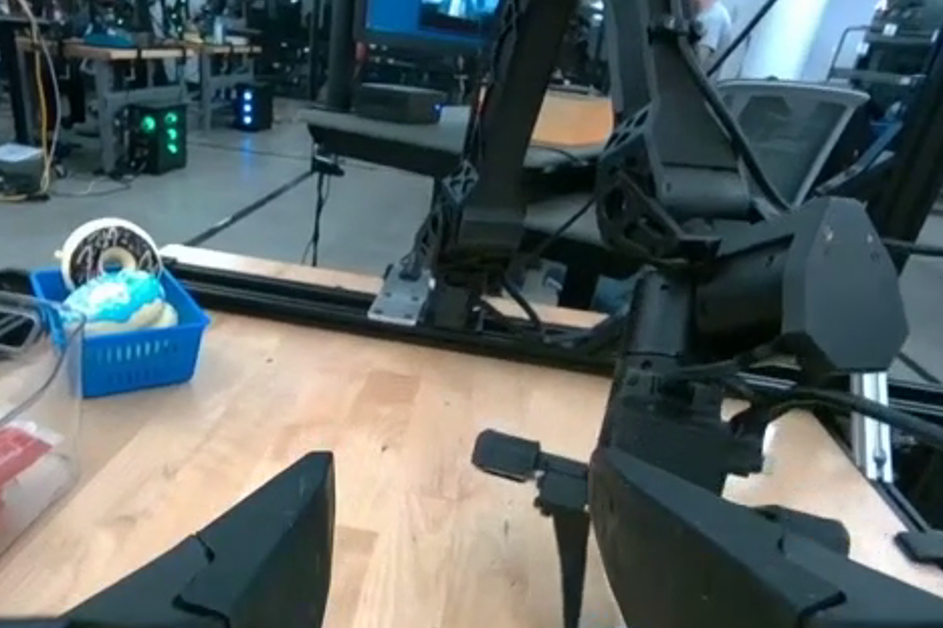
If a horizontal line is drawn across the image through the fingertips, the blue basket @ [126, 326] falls above it.
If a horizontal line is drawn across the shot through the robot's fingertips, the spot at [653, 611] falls below it.
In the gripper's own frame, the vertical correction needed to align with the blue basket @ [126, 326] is 9.0 cm down.
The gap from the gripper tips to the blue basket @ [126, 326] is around 44.1 cm.
